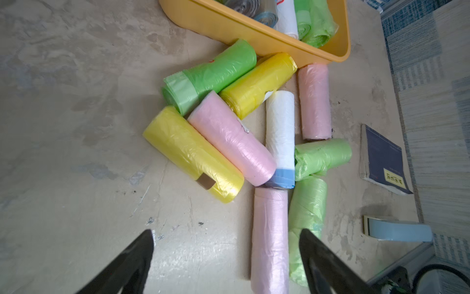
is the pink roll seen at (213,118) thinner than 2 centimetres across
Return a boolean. false
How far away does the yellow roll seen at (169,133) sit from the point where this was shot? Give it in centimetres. 17.9 centimetres
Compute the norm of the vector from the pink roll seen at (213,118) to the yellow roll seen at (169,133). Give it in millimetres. 53 millimetres
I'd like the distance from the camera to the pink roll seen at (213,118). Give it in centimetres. 19.9 centimetres
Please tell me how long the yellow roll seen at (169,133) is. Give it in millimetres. 126 millimetres
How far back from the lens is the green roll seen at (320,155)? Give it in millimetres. 267 millimetres
